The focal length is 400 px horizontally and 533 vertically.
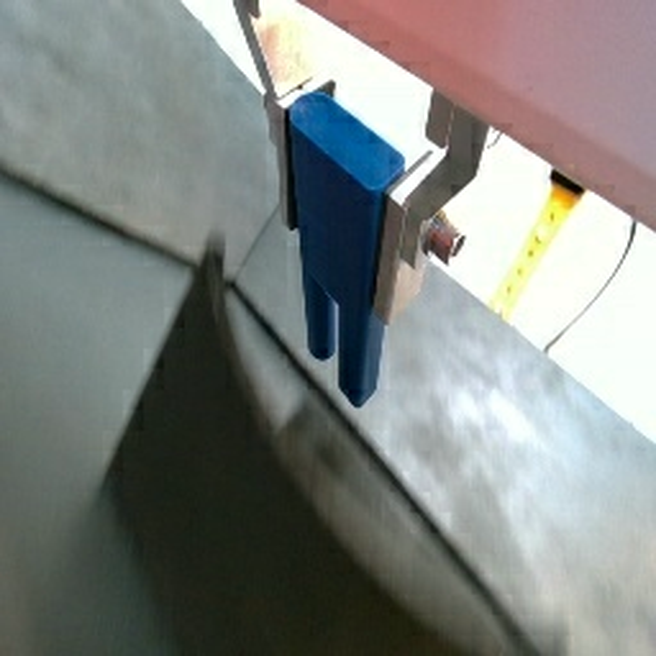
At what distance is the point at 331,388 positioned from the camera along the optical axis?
359 mm

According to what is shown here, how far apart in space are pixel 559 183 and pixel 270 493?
0.480 m

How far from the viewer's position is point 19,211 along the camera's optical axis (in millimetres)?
243

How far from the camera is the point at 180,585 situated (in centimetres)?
11.7

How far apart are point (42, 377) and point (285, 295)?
0.923 ft

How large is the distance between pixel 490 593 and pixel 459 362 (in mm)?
158

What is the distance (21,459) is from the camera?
4.85 inches

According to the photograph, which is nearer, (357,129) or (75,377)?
(357,129)

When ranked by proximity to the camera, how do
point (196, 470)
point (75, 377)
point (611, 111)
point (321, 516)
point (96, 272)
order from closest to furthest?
1. point (611, 111)
2. point (321, 516)
3. point (196, 470)
4. point (75, 377)
5. point (96, 272)

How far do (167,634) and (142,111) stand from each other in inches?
13.18

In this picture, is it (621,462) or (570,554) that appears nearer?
(570,554)

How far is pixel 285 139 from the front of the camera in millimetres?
129

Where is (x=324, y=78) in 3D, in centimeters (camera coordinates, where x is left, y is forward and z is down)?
(-0.1, 13.4, -6.4)

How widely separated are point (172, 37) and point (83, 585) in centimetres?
39.5

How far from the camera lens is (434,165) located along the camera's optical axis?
105mm

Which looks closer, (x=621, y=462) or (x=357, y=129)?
(x=357, y=129)

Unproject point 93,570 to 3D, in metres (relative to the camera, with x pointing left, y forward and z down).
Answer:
(0.065, 0.113, 0.051)

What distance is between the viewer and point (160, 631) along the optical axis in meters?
0.113

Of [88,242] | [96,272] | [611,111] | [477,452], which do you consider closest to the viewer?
[611,111]

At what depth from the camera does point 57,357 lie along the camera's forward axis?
0.170 metres

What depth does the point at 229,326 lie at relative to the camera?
0.123 metres

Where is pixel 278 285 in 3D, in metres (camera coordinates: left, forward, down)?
(0.046, 0.432, -0.036)
